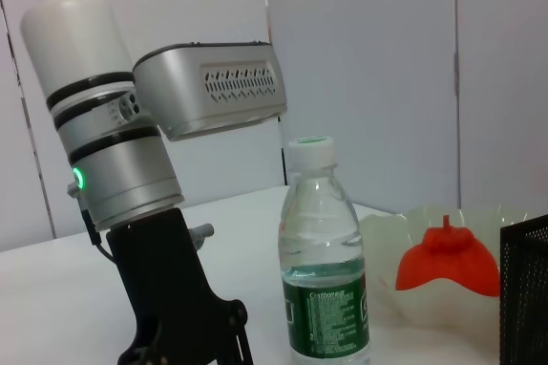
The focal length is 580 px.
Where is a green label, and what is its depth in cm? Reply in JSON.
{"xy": [326, 317], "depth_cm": 40.3}
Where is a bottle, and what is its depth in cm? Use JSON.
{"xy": [319, 234], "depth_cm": 39.3}
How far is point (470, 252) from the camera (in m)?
0.501
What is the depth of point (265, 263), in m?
0.691
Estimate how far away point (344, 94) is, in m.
0.852
